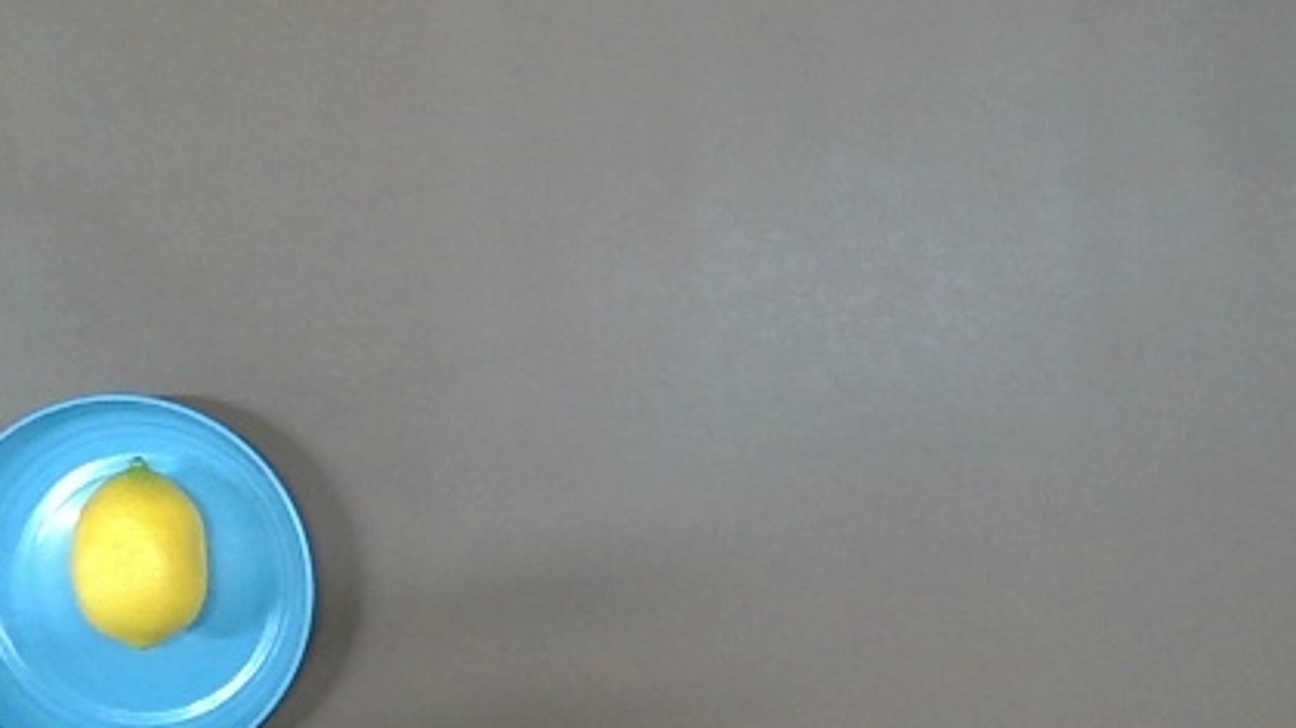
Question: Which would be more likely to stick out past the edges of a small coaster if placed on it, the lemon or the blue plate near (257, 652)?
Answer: The blue plate.

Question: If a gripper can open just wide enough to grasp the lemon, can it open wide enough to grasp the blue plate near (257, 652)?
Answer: No.

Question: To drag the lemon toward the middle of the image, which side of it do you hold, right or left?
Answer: Right.

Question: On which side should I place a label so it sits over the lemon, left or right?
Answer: Left.

